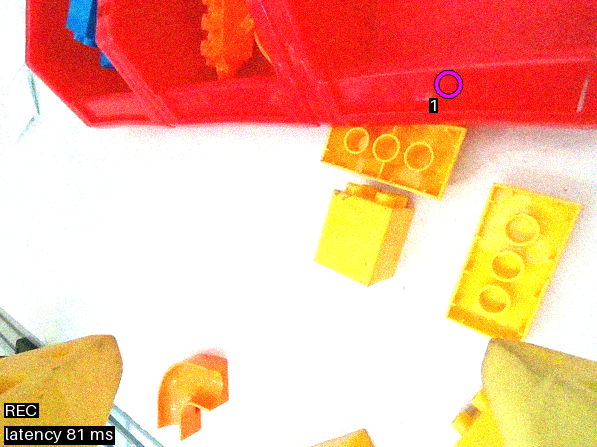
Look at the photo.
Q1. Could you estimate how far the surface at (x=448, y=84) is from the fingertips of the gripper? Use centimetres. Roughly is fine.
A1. I estimate 11 centimeters.

